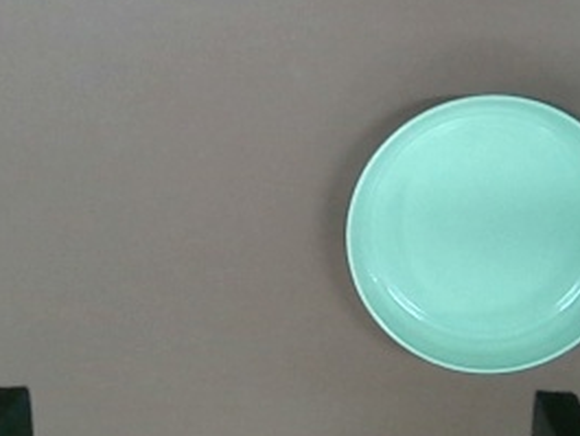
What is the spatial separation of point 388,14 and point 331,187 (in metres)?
0.130

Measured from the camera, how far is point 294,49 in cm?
58.9

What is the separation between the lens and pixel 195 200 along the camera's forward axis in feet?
2.047

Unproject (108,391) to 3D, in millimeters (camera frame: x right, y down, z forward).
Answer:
(-137, 129, 669)

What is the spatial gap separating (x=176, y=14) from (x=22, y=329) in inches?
10.44

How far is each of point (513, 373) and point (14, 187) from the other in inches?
15.48

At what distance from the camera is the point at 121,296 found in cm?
64.8

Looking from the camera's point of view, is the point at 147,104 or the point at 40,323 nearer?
the point at 147,104

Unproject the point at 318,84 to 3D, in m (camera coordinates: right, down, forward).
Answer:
(0.020, -0.095, 0.595)

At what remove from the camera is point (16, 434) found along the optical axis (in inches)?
6.01

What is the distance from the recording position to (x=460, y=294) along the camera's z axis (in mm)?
624

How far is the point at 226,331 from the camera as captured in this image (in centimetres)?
64.9

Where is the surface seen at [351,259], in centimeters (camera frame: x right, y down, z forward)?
(4.3, 2.8, 59.8)

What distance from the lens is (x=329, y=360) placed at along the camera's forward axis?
649mm

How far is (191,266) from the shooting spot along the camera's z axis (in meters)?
0.638

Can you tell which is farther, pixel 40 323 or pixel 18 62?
pixel 40 323

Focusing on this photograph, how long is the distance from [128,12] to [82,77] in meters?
0.058

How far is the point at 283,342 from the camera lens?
648mm

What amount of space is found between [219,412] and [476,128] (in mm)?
289

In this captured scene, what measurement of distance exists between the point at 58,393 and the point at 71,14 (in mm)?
287
